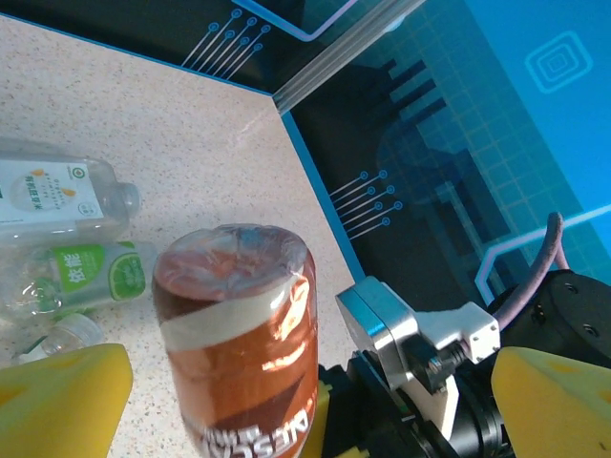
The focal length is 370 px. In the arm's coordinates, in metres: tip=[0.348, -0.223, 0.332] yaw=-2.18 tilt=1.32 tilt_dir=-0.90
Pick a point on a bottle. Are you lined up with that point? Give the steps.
Bottle: at (60, 197)
Spot straight below the gripper: (207, 398)
Offset right in the image ≈ -0.050 m
Offset up in the image ≈ 0.202 m
Image right, in the arm's axes = (cos(yaw), sin(yaw)) = (cos(-2.18), sin(-2.18)) = (-0.572, -0.820)
Image up, in the arm's axes = (-sin(yaw), cos(yaw)) = (0.820, -0.572)
Move = offset right * image right + offset up * image up = -0.050 * (-0.572, -0.820) + 0.202 * (0.820, -0.572) = (0.194, -0.075) m
Target = tip + move = (0.348, -0.223) + (0.194, -0.075) = (0.542, -0.298) m
Distance to move = sqrt(0.194^2 + (-0.075)^2) = 0.208 m
Lined up (within 0.02 m)? 0.208 >= 0.02, so no
